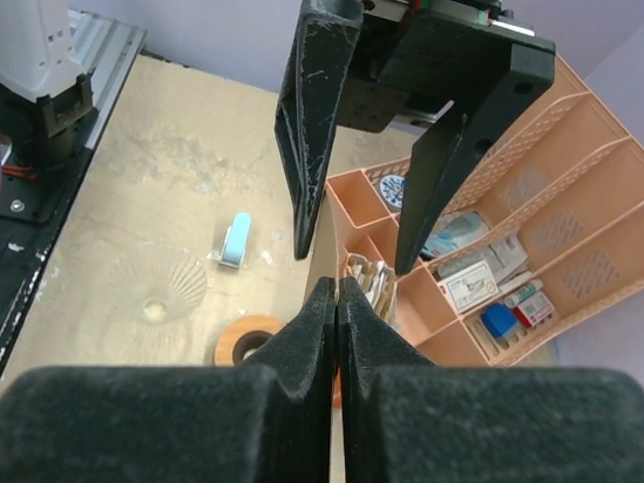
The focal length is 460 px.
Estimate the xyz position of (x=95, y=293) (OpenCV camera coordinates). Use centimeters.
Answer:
(-25.9, 6.0, 53.5)

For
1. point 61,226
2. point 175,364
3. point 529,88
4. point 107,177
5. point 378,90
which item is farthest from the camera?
point 107,177

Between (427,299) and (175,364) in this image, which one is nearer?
(175,364)

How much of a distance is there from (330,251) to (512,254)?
646 millimetres

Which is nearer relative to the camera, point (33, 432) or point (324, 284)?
point (33, 432)

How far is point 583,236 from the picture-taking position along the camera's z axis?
0.662 metres

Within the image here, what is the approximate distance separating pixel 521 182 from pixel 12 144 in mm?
709

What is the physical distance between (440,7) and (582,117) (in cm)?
54.7

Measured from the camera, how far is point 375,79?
209 millimetres

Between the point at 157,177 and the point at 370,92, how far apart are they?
490mm

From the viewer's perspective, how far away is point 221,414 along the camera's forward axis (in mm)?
33

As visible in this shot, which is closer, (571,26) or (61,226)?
(61,226)

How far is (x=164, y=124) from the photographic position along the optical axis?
0.692 metres

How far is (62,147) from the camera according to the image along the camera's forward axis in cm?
56.2

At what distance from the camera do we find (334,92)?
0.601 feet

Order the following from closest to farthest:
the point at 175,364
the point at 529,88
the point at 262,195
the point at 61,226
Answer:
1. the point at 529,88
2. the point at 175,364
3. the point at 61,226
4. the point at 262,195

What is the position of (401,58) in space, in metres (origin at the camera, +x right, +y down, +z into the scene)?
(0.033, -0.077, 0.191)

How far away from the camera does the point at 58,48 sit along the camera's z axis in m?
0.449

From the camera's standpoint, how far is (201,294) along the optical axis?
0.574 meters

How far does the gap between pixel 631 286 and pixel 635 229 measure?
8.1 cm

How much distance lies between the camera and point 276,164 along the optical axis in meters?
0.721

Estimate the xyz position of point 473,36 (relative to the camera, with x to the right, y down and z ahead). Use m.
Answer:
(0.058, -0.079, 0.174)

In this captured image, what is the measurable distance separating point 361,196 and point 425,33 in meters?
0.484
